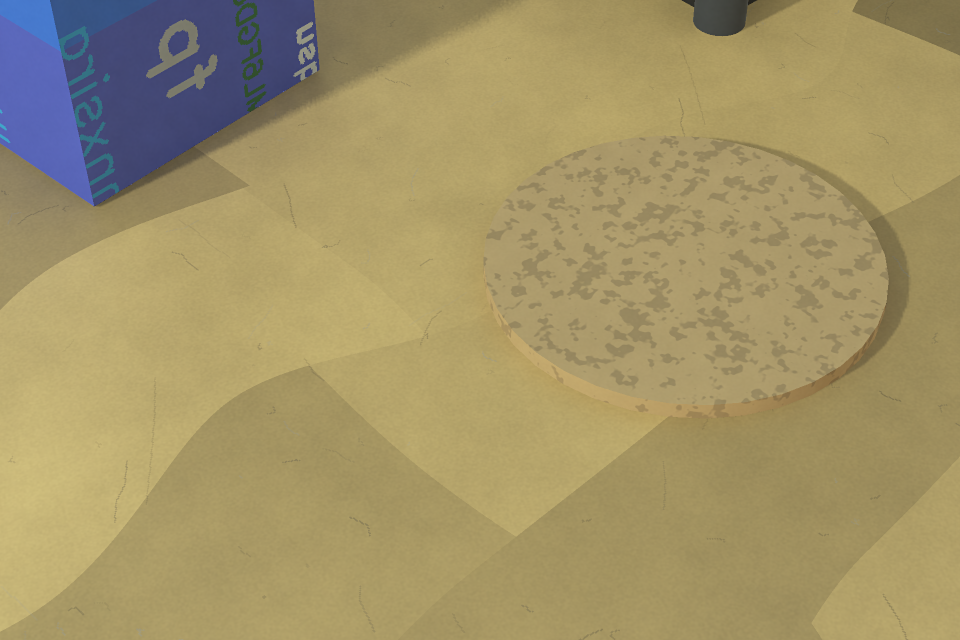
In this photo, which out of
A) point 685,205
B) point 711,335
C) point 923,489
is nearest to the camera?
point 923,489

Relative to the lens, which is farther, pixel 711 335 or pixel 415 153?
pixel 415 153

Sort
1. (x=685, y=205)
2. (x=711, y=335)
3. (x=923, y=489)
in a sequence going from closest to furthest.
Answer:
(x=923, y=489) < (x=711, y=335) < (x=685, y=205)

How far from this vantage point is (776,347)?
349mm

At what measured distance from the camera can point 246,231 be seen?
0.383m

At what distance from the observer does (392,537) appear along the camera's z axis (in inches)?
12.51

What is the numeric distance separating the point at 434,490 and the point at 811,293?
9.7 cm

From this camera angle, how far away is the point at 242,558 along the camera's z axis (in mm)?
314

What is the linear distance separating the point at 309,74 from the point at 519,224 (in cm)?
8.2

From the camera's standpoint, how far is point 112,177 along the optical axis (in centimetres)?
38.8

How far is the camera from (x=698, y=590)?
308 millimetres

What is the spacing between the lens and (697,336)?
1.153 ft

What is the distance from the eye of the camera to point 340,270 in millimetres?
373

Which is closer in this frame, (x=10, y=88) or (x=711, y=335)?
(x=711, y=335)

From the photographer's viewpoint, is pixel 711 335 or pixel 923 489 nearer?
pixel 923 489

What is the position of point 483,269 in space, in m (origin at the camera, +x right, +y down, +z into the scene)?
(0.001, -0.011, 0.370)

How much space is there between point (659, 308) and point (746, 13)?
0.119 meters

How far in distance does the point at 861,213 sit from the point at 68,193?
18.6cm

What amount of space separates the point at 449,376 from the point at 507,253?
0.037m

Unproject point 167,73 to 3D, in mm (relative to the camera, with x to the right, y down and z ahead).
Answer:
(-73, -58, 386)

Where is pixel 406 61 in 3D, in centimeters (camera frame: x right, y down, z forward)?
(-1.9, -6.7, 43.2)

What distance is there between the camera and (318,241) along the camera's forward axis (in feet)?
1.248

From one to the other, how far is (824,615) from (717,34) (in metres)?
0.188
